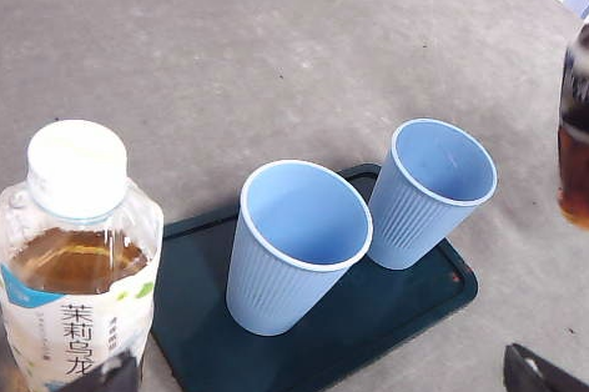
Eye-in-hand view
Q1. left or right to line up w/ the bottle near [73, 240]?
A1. Left, as far as I can tell.

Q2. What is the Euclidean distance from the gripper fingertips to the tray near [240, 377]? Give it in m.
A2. 0.271 metres, roughly.

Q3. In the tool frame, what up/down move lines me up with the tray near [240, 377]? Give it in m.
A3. Move 0.155 metres down.

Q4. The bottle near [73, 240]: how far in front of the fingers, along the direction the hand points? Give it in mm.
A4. The bottle near [73, 240]: 81 millimetres.

